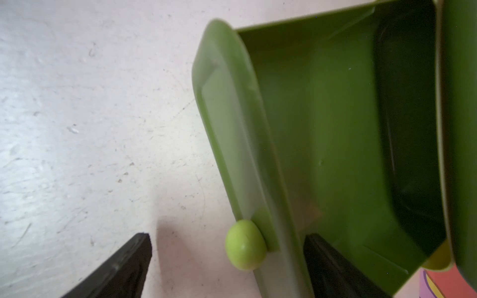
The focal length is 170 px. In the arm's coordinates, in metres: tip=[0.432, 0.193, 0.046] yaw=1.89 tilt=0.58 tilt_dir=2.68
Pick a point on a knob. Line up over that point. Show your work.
Knob: at (244, 244)
Where the gripper would land: (233, 244)
Gap right in the image ≈ 0.003 m
Gap up in the image ≈ 0.003 m
Image right, in the arm's axes = (cos(yaw), sin(yaw)) = (cos(1.89), sin(1.89)) = (-0.314, 0.949)
Image up, in the arm's axes = (-sin(yaw), cos(yaw)) = (-0.949, -0.314)
Move = gap right × image right + gap up × image up = 0.003 × (-0.314, 0.949) + 0.003 × (-0.949, -0.314) = (-0.004, 0.002) m
New position = tip + move = (0.432, 0.193) + (-0.004, 0.002) = (0.428, 0.195) m
Length of the move = √((-0.004)² + 0.002²) = 0.004 m
Lined up to begin with (within 0.02 m)? 0.004 < 0.02, so yes
